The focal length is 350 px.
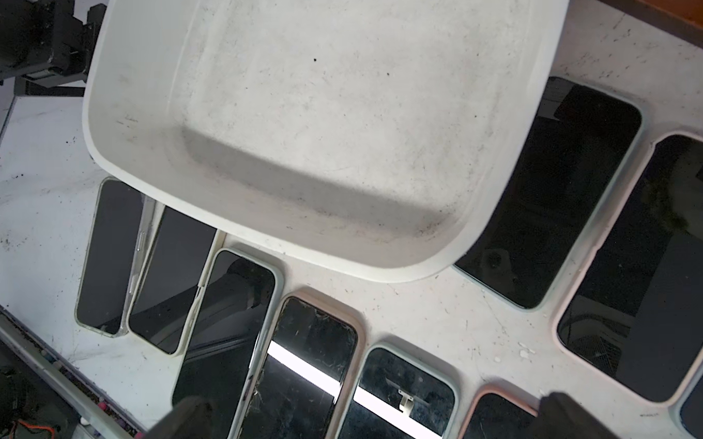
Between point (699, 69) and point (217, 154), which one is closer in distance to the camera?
point (699, 69)

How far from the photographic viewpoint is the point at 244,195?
31.6 cm

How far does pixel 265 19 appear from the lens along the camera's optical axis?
34.8 centimetres

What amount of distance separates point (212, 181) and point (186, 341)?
0.462 feet

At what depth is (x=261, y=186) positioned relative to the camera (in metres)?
0.33

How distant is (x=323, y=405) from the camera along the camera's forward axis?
27.7 cm

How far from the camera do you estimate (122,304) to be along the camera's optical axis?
1.218 ft

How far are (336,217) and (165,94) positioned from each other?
0.23 m

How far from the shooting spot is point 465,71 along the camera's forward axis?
0.883 feet

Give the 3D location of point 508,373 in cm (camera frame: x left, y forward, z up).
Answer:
(-11.1, 23.9, -10.0)

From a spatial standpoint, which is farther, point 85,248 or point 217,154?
point 85,248

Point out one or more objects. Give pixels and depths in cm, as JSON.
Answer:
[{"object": "white storage box", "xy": [337, 74], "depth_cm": 31.2}]

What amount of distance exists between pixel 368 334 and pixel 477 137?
0.549ft

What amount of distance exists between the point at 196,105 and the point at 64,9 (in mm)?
121

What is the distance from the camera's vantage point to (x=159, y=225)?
0.36m

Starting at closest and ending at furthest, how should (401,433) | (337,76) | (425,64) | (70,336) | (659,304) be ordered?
(659,304) < (401,433) < (425,64) < (337,76) < (70,336)

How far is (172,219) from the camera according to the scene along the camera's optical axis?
35.6 cm

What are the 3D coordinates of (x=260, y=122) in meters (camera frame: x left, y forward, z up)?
(0.086, 0.337, 0.086)
